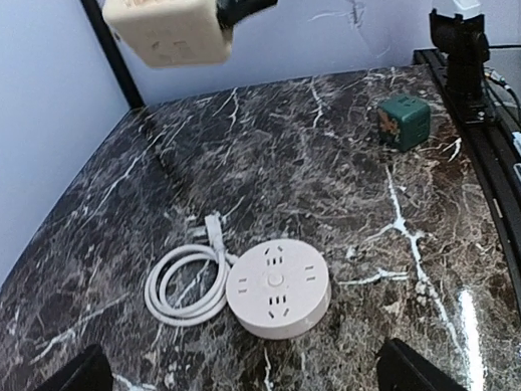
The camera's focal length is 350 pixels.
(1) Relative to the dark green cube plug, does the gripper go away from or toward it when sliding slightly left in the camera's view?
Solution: away from
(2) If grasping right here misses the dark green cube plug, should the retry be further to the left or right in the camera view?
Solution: right
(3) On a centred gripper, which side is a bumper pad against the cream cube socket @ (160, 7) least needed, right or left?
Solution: right
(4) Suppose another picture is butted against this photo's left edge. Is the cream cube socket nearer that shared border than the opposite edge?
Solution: yes
